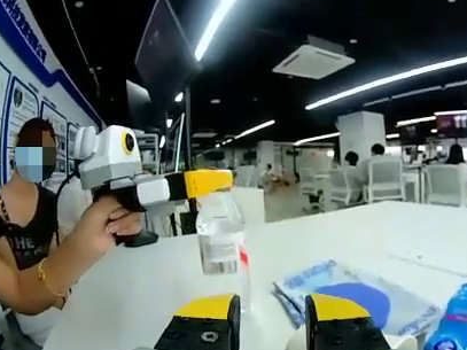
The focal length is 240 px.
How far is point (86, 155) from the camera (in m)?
0.221
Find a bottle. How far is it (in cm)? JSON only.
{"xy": [220, 226], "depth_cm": 25.1}
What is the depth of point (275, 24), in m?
2.626
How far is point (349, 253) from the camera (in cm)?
48.4
